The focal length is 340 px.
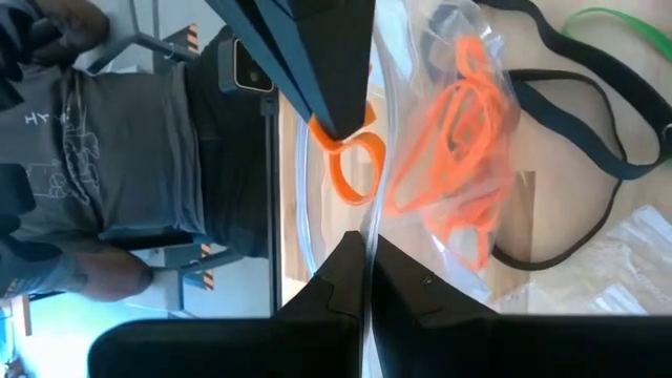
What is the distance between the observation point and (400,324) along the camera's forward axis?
6.9 centimetres

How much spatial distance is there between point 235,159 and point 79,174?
0.277 meters

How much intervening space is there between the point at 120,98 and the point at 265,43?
66.6cm

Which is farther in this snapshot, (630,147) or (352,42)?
(630,147)

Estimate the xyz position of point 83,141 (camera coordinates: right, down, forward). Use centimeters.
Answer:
(-45.0, -8.5, 60.6)

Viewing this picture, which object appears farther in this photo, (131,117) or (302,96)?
(131,117)

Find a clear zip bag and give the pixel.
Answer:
(462, 138)

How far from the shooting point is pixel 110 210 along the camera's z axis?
63.7 cm

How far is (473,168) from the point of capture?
0.215 meters

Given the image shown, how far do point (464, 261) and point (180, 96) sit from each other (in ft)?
1.983

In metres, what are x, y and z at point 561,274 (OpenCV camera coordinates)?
(0.136, 0.052, 0.203)

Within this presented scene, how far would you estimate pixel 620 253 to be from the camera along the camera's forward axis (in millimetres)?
185

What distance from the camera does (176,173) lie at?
26.01 inches

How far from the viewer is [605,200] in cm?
18.7

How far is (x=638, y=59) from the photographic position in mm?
174

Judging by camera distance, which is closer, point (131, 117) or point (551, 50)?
point (551, 50)

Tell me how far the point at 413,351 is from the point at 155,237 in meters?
0.758

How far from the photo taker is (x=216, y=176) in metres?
0.669
